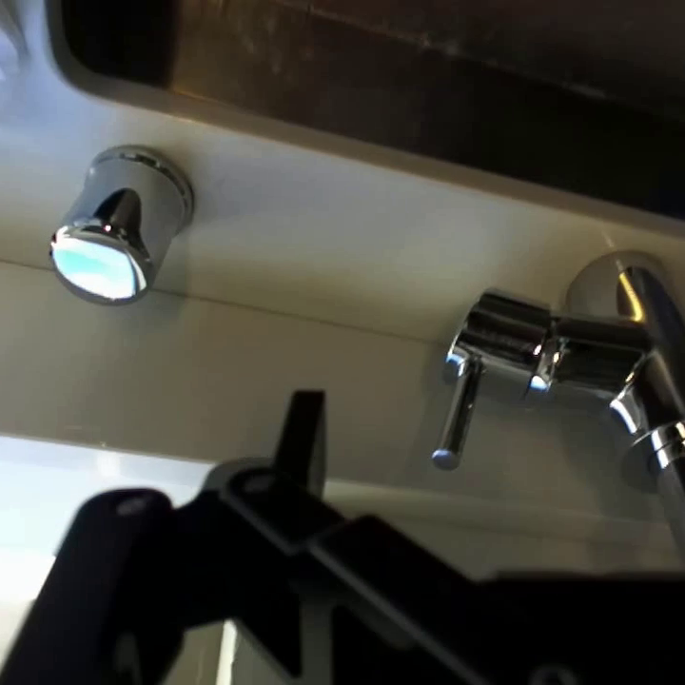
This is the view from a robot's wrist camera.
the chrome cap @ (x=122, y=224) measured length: 7 cm
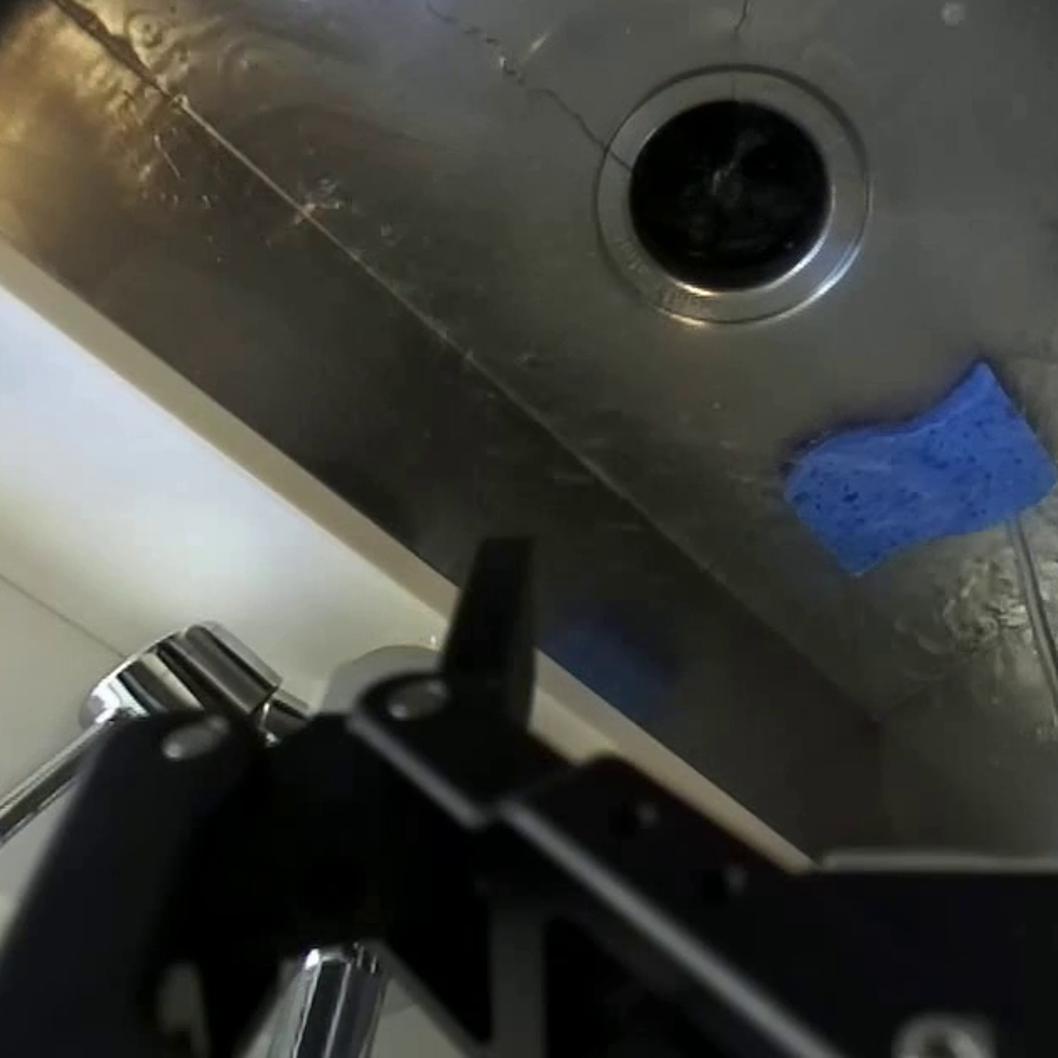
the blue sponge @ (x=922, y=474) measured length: 11 cm
